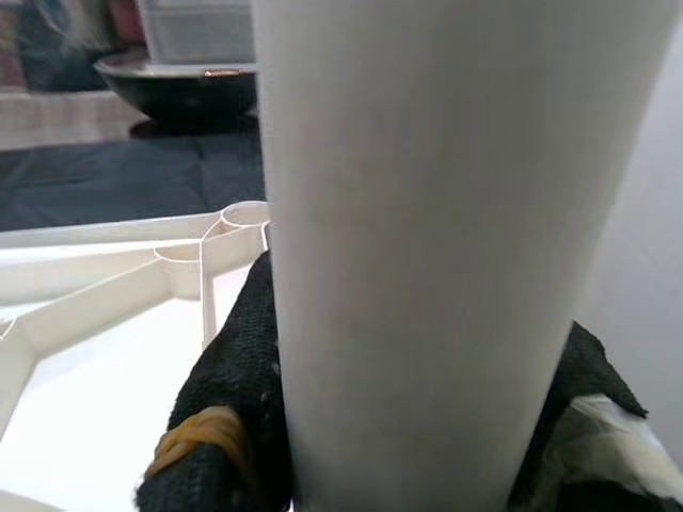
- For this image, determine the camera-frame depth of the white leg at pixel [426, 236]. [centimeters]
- 5.5 centimeters
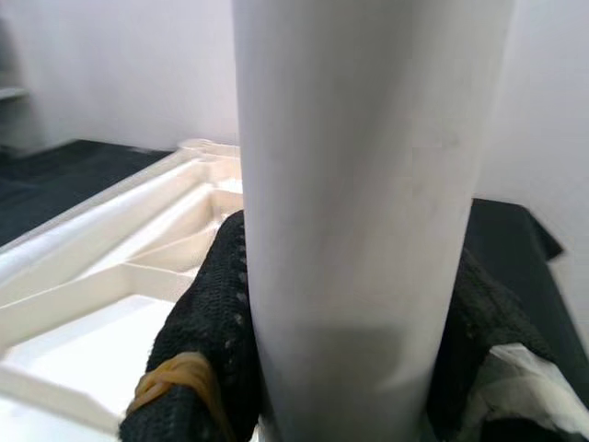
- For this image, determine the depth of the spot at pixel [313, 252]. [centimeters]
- 5.2 centimeters
